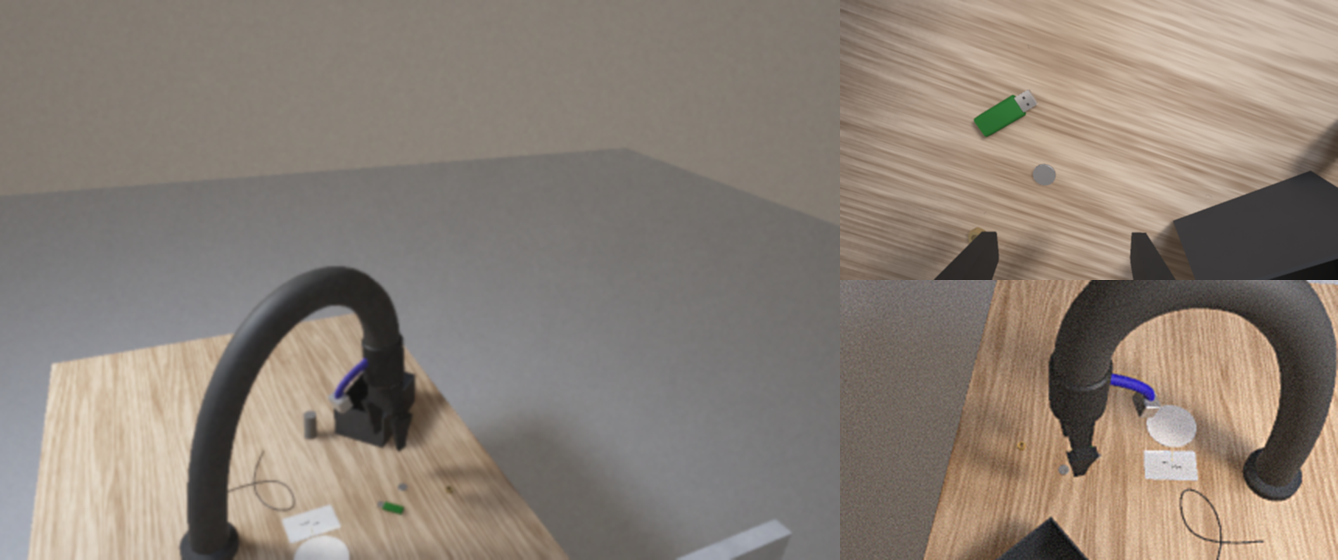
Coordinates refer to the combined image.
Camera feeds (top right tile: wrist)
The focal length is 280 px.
> Please report the left/right offset of the coin at (1044,174) from the gripper.
2.4 centimeters left.
> Tell me how to nudge the arm so it's aiming right at the plug at (1005,113).
4.8 centimeters left / 4.4 centimeters up.
> Checking alignment with the nut at (974,232): does the arm go left or right?
Left.
> Determine the axial distance between the fingertips and the coin at (1044,174).
Roughly 9.5 centimeters.
> Where along the depth axis is the plug at (1005,113), counting from the camera?
Roughly 20.0 centimeters.
> Give the along-axis distance from the fingertip plane to the nut at (974,232).
Roughly 9.6 centimeters.
